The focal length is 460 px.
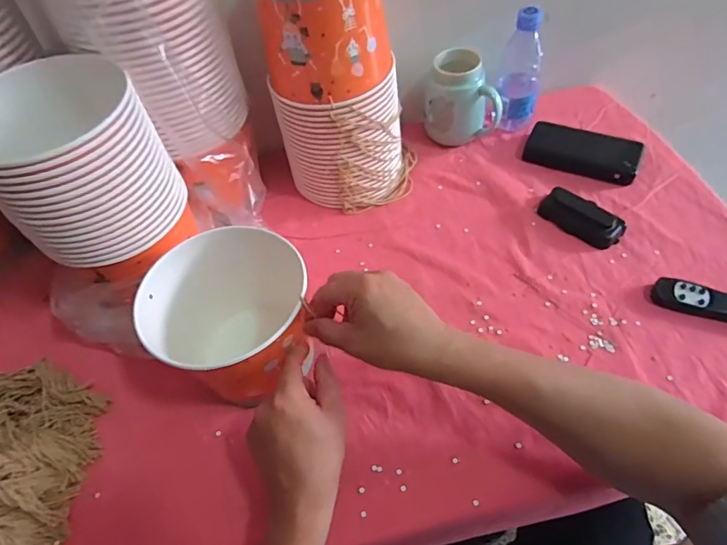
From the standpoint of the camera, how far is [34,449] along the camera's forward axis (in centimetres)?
46.3

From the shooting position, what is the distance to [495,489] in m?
0.433

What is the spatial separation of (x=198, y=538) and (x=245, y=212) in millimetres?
386

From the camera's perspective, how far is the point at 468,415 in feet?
1.577

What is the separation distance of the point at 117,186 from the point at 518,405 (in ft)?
1.447

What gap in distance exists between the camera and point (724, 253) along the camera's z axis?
579mm

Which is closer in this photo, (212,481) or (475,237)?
(212,481)

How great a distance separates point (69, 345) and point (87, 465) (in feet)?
0.539

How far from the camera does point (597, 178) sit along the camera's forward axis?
0.677 m

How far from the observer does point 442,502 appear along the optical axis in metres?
0.429

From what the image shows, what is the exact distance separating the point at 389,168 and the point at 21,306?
55.4 centimetres

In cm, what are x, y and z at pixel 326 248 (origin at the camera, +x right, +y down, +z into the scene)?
(-5.0, -3.1, 64.5)

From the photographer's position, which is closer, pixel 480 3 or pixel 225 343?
pixel 225 343

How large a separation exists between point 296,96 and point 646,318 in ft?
1.599

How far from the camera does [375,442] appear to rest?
1.536 feet

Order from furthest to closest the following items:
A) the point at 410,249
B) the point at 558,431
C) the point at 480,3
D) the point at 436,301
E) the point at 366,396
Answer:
the point at 480,3 → the point at 410,249 → the point at 436,301 → the point at 366,396 → the point at 558,431

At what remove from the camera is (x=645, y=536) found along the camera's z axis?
1.905 ft

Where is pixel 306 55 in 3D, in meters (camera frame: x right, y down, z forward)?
(-0.061, -0.234, 0.534)

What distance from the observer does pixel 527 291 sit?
1.863 feet

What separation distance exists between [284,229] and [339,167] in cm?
11.9

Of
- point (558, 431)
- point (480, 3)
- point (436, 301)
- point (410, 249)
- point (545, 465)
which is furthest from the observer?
point (480, 3)

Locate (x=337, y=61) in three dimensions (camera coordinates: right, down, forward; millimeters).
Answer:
(-28, -229, 536)

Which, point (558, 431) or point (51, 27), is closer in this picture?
point (558, 431)
